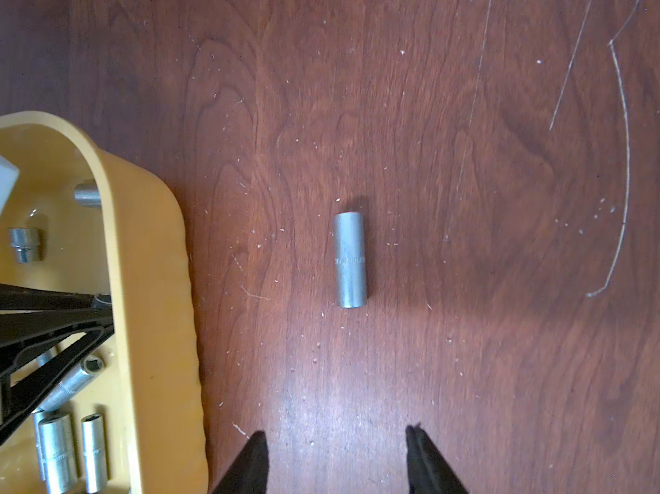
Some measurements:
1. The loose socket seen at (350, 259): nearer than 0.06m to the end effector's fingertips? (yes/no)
No.
